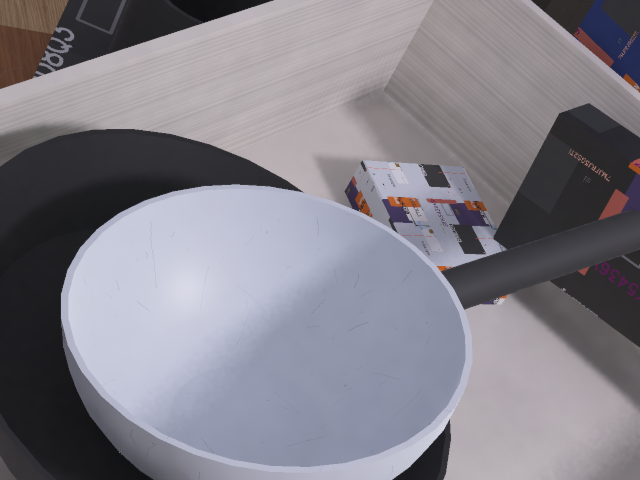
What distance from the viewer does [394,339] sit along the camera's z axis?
76.1 cm

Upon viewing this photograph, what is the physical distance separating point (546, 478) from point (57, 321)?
11.81 inches

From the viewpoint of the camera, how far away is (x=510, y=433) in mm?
918

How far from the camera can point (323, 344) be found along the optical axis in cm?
77.6

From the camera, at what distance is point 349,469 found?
0.645 meters

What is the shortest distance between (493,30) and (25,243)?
1.277 feet

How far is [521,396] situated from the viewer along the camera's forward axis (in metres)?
0.944

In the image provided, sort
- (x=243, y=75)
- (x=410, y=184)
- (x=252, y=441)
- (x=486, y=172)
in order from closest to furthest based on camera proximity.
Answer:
(x=252, y=441) → (x=243, y=75) → (x=410, y=184) → (x=486, y=172)

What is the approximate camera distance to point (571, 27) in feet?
8.471

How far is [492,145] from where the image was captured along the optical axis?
1.066m

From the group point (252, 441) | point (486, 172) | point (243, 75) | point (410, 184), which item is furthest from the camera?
point (486, 172)

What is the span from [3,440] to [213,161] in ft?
0.678

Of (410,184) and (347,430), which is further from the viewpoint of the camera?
(410,184)

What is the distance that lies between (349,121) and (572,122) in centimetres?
17.4

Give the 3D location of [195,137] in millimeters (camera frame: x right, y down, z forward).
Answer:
(-70, -57, 940)

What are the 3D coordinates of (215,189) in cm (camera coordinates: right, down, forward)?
(-4.7, -2.3, 76.0)

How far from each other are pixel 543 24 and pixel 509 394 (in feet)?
0.758

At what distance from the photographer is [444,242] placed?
3.179 ft

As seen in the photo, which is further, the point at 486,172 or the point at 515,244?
the point at 486,172

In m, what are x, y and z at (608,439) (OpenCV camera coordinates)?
(0.163, 0.113, 0.948)

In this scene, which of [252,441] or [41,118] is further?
[41,118]

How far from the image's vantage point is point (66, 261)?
0.774 meters

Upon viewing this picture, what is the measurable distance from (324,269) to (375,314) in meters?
0.032
